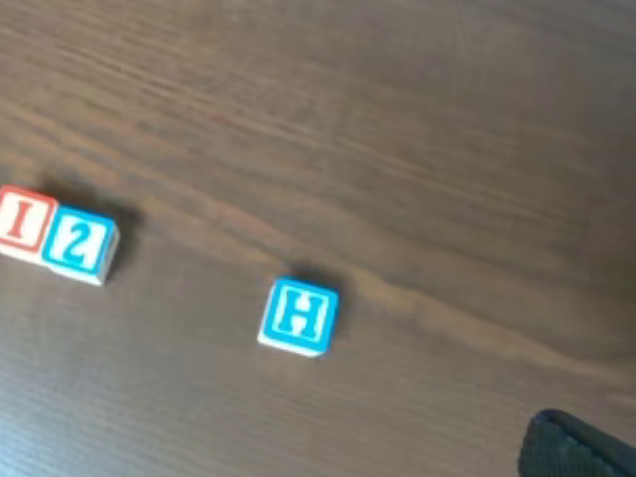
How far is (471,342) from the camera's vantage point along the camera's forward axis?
1.215 ft

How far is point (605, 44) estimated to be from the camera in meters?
0.423

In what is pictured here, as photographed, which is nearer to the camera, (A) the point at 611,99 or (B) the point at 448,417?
(B) the point at 448,417

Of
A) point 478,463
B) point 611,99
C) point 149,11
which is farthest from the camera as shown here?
point 611,99

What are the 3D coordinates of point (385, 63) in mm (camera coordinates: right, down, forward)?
(37, -100, 398)

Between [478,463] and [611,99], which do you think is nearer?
[478,463]

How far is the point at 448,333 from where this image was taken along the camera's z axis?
36.9 centimetres

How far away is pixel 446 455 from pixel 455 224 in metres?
0.118

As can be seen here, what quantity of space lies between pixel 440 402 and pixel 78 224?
201 mm

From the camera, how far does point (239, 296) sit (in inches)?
13.97

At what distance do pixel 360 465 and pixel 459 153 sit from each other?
0.570ft

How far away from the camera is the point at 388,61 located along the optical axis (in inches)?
15.70

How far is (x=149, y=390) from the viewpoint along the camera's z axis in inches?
13.24

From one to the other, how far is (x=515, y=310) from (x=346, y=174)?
111 millimetres

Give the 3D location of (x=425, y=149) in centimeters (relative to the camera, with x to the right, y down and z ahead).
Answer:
(5.7, -4.9, 39.0)

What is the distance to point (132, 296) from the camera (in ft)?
1.132

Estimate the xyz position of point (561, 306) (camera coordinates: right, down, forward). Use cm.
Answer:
(12.2, 3.5, 38.2)

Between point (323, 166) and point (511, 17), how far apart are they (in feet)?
0.476

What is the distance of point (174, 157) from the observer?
1.197 feet

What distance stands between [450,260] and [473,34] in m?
0.135

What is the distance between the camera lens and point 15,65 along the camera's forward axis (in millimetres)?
361

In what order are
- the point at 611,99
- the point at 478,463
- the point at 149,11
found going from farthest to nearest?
the point at 611,99, the point at 149,11, the point at 478,463
